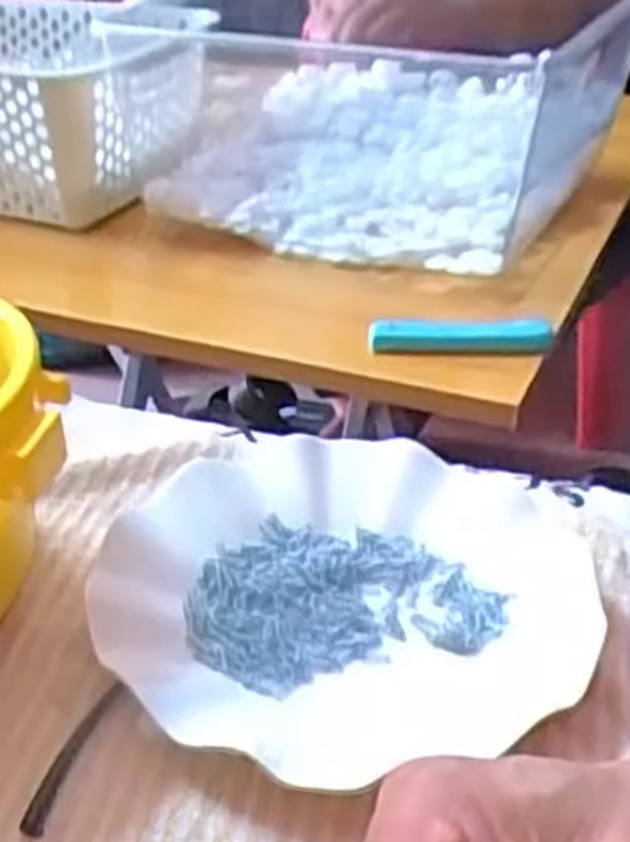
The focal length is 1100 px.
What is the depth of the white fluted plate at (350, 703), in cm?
42.3
